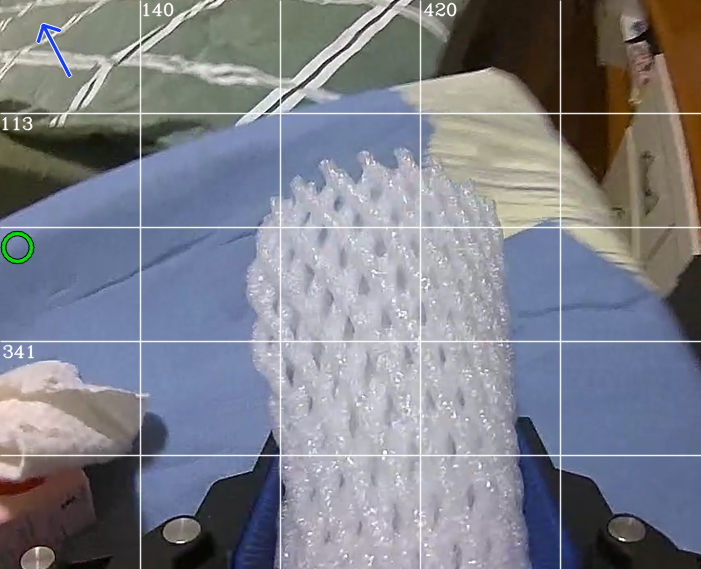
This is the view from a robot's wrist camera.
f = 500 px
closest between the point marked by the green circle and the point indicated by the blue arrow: The point marked by the green circle
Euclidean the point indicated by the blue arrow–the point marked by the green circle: 1.039 meters
